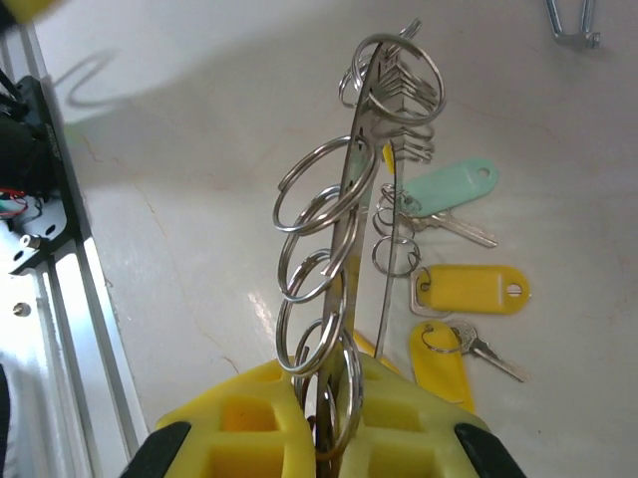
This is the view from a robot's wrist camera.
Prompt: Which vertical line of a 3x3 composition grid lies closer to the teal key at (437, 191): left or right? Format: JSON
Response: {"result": "right"}

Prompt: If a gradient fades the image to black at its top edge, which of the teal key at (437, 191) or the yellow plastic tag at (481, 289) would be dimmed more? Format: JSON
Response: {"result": "the teal key"}

